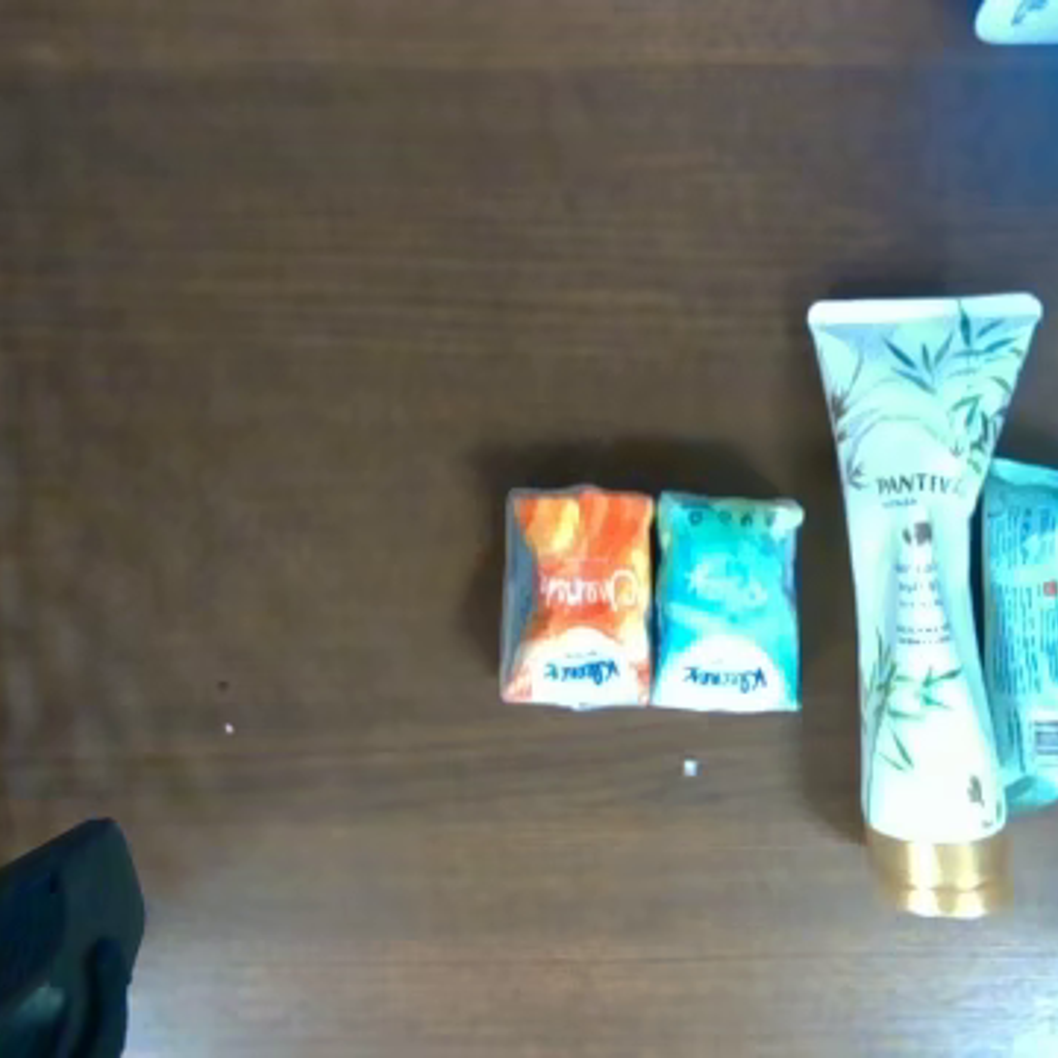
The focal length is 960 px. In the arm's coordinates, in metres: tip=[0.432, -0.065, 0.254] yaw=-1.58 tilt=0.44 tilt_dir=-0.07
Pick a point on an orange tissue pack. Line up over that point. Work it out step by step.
Orange tissue pack: at (577, 568)
Going straight down, the gripper lands at: (596, 617)
Gap right in the image ≈ -0.006 m
Gap up in the image ≈ 0.016 m
Image right, in the arm's axes = (cos(yaw), sin(yaw)) = (cos(-1.58), sin(-1.58)) = (-0.009, -1.000)
Image up, in the arm's axes = (-sin(yaw), cos(yaw)) = (1.000, -0.009)
Move = gap right × image right + gap up × image up = -0.006 × (-0.009, -1.000) + 0.016 × (1.000, -0.009) = (0.016, 0.006) m
Target = tip + move = (0.432, -0.065) + (0.016, 0.006) = (0.448, -0.059) m
Distance to move = √(0.016² + 0.006²) = 0.017 m
Lined up to begin with (within 0.02 m)? 0.017 < 0.02, so yes
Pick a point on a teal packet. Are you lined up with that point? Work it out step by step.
Teal packet: at (727, 539)
Going straight down, the gripper lands at: (596, 617)
Gap right in the image ≈ 0.045 m
Gap up in the image ≈ 0.026 m
Image right, in the arm's axes = (cos(yaw), sin(yaw)) = (cos(-1.58), sin(-1.58)) = (-0.009, -1.000)
Image up, in the arm's axes = (-sin(yaw), cos(yaw)) = (1.000, -0.009)
Move = gap right × image right + gap up × image up = 0.045 × (-0.009, -1.000) + 0.026 × (1.000, -0.009) = (0.026, -0.045) m
Target = tip + move = (0.432, -0.065) + (0.026, -0.045) = (0.458, -0.110) m
Distance to move = √(0.026² + (-0.045)²) = 0.052 m
Lined up (within 0.02 m)? 0.052 ≥ 0.02, so no
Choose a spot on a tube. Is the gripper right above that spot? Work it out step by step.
Tube: at (918, 357)
Going straight down, the gripper lands at: (596, 617)
Gap right in the image ≈ 0.107 m
Gap up in the image ≈ 0.089 m
Image right, in the arm's axes = (cos(yaw), sin(yaw)) = (cos(-1.58), sin(-1.58)) = (-0.009, -1.000)
Image up, in the arm's axes = (-sin(yaw), cos(yaw)) = (1.000, -0.009)
Move = gap right × image right + gap up × image up = 0.107 × (-0.009, -1.000) + 0.089 × (1.000, -0.009) = (0.088, -0.108) m
Target = tip + move = (0.432, -0.065) + (0.088, -0.108) = (0.520, -0.173) m
Distance to move = √(0.088² + (-0.108)²) = 0.139 m
Lined up (within 0.02 m)? 0.139 ≥ 0.02, so no
